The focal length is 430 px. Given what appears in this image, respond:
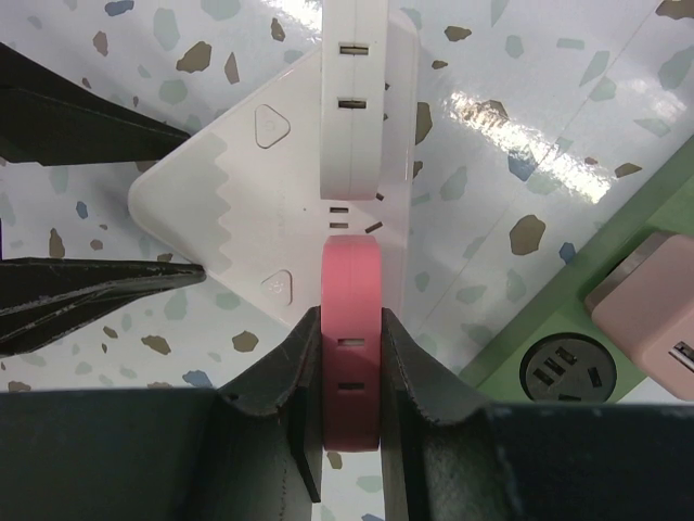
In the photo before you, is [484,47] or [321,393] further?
[484,47]

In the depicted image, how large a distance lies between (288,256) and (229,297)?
0.072m

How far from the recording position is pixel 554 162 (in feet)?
0.600

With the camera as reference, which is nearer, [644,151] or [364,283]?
[364,283]

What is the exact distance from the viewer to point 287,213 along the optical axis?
0.566 feet

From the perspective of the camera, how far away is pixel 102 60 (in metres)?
0.213

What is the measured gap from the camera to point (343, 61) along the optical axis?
4.23 inches

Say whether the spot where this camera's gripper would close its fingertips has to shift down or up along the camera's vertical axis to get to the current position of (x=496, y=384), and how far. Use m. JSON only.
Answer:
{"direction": "down", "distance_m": 0.033}

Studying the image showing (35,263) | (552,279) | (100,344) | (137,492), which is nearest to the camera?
(137,492)

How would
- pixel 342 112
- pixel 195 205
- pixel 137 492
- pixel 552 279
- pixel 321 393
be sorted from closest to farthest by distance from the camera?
1. pixel 137 492
2. pixel 321 393
3. pixel 342 112
4. pixel 195 205
5. pixel 552 279

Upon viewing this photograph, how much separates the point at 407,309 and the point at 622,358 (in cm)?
9.4

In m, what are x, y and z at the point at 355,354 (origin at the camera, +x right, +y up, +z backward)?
(0.000, -0.023, -0.114)

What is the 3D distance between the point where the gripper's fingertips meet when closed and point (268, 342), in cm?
9.9

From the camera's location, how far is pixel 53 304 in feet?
0.495

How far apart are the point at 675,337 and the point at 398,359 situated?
0.268 ft

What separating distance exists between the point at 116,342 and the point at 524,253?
0.773 ft

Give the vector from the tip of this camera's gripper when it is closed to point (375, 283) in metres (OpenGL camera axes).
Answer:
(0.007, 0.014, 0.037)

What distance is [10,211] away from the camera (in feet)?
0.814

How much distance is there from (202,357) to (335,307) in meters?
0.163

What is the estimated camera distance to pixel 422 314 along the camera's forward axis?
0.695 ft

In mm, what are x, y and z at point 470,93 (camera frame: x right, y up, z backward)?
(49, 75, -183)

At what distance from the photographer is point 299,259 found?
7.00 inches

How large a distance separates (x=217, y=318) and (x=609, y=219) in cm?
20.1

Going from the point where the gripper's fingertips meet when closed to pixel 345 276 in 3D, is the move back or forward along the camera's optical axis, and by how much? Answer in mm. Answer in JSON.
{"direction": "back", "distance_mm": 38}

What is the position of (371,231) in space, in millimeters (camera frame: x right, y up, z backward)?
(6, 14, -175)

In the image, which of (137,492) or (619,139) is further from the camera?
(619,139)

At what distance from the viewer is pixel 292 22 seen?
0.191 metres
